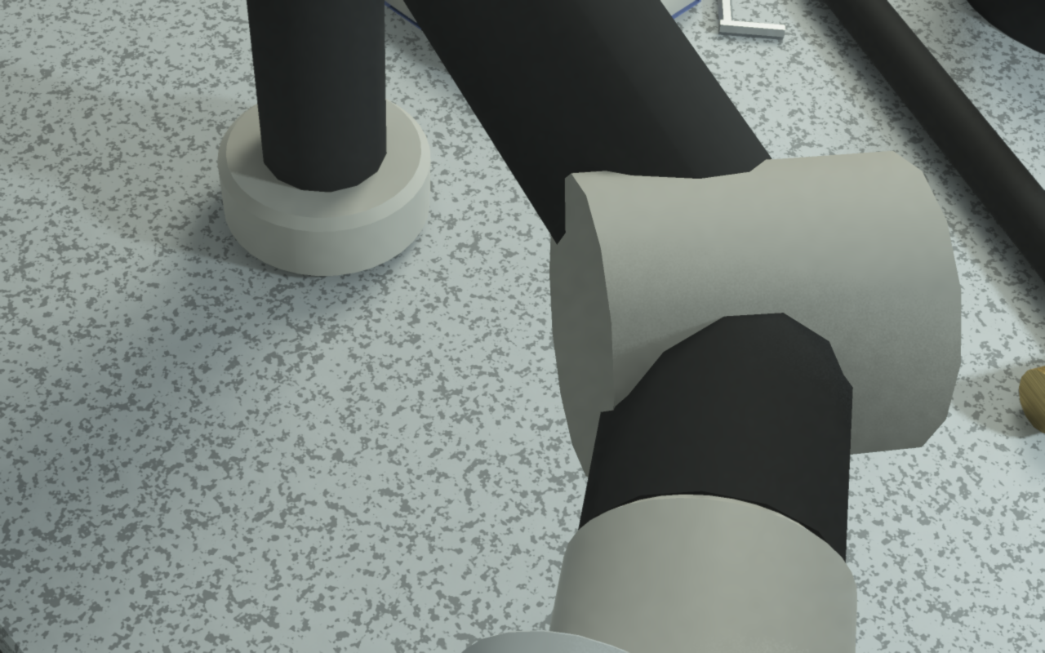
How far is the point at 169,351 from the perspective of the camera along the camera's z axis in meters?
0.573

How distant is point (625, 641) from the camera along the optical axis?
0.784 ft

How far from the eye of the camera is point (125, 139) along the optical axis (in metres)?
0.651

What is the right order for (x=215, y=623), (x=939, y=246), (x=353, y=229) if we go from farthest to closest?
(x=353, y=229) → (x=215, y=623) → (x=939, y=246)

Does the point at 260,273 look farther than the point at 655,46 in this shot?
Yes

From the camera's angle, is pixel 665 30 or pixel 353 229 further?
pixel 353 229

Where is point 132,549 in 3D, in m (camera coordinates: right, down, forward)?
(-0.142, 0.081, 0.513)

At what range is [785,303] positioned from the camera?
0.289m

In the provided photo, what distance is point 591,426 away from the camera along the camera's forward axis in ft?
1.026

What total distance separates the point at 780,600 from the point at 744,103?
0.482 metres

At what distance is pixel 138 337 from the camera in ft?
1.891

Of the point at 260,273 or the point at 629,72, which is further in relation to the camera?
the point at 260,273

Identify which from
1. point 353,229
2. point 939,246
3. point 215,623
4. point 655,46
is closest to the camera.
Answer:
point 939,246

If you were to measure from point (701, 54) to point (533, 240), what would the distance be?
6.32 inches

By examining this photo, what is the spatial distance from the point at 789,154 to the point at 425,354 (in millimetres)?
213

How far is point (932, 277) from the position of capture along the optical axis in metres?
0.295

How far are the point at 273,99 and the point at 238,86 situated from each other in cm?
13.2

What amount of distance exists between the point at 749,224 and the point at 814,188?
19 millimetres

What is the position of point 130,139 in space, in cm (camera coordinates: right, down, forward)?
(-18.1, -8.6, 65.1)

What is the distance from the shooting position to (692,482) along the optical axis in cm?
26.0

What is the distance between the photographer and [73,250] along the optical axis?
1.985 feet

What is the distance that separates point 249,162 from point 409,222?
72 millimetres

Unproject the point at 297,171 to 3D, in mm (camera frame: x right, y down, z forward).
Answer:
(-92, -64, 580)
